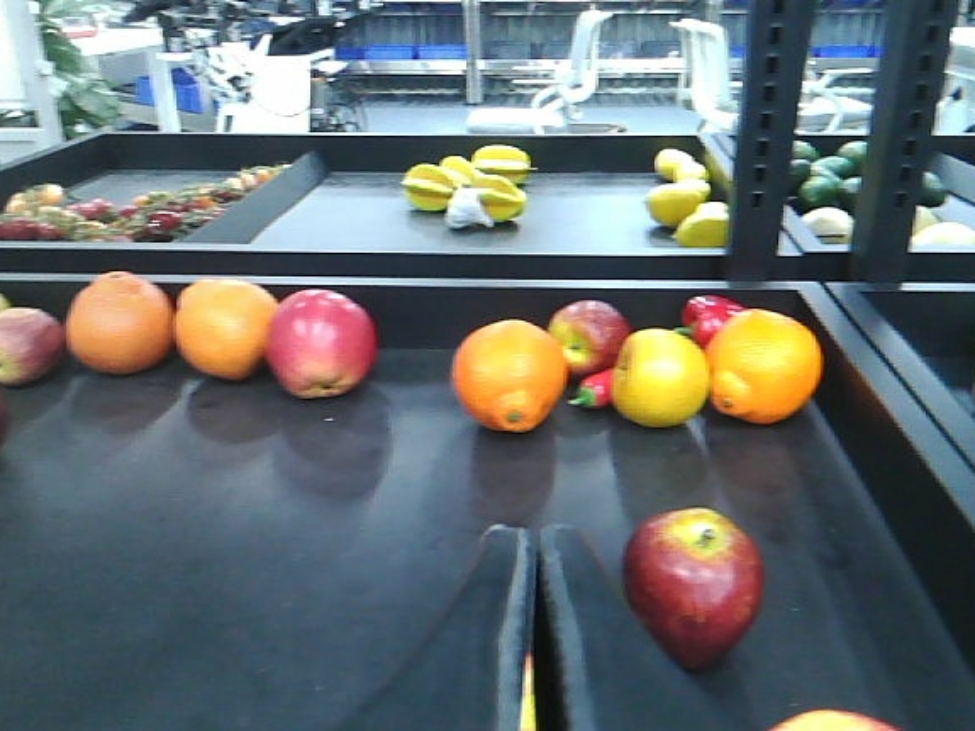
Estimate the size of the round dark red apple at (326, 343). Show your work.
Real span ≈ 9.5 cm
Edges: (268, 343), (377, 343)
Span in the image = 377 - 268 = 109 px
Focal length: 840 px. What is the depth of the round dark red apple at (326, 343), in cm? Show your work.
Distance from the camera = focal length × real span / span in the image = 840 × 9.5 / 109 = 73.2 cm
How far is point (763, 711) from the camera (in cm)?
44.1
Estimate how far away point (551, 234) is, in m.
1.263
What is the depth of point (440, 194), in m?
1.361
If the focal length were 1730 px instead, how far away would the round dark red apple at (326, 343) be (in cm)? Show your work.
Distance from the camera = focal length × real span / span in the image = 1730 × 9.5 / 109 = 150.8 cm
